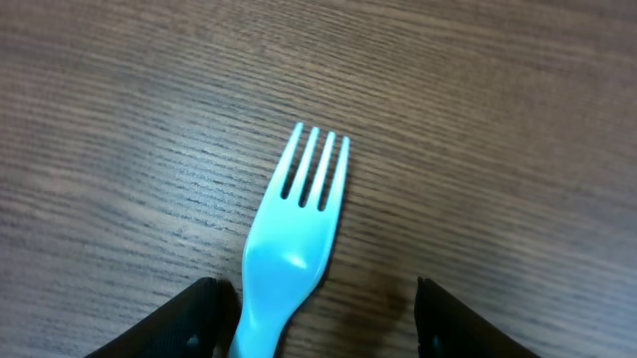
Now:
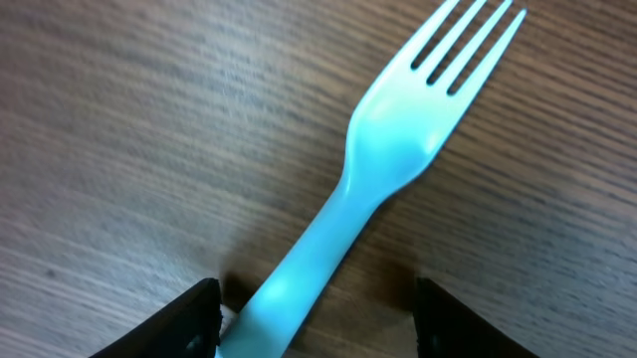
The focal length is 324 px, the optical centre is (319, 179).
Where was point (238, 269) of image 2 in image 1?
out of view
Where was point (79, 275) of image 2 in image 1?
out of view
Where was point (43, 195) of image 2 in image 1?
out of view
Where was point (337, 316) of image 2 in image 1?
out of view
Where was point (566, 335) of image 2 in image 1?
out of view
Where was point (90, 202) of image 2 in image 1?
out of view
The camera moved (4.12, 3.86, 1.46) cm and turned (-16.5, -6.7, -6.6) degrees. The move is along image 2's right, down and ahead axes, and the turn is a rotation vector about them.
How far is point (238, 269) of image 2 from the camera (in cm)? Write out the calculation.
Match in image 1: out of view, so can't triangulate
Depth by eye ~ 10.3 cm
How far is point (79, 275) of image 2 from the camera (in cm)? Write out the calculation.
Match in image 1: out of view, so can't triangulate
Depth by eye ~ 10.6 cm
